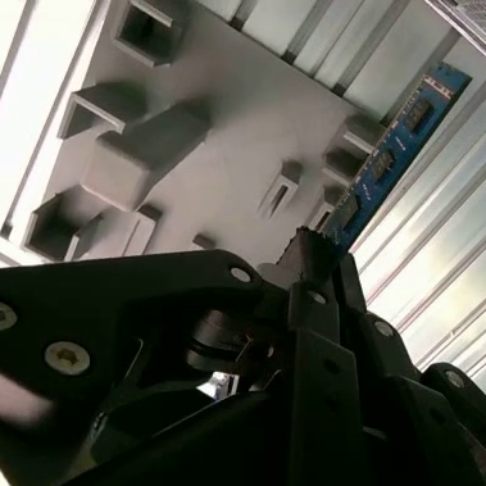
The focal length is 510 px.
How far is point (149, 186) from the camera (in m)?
0.250
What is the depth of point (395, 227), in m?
0.386
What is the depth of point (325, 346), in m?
0.103
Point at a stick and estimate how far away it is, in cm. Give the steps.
Location: (395, 146)
Edge pixels: (333, 238), (454, 68)
Span in the image = sqrt((454 - 333)^2 + (238 - 68)^2) = 209 px
True span: about 6.0 cm
Depth = focal length * true span / span in the image = 510 * 6.0 / 209 = 14.6 cm
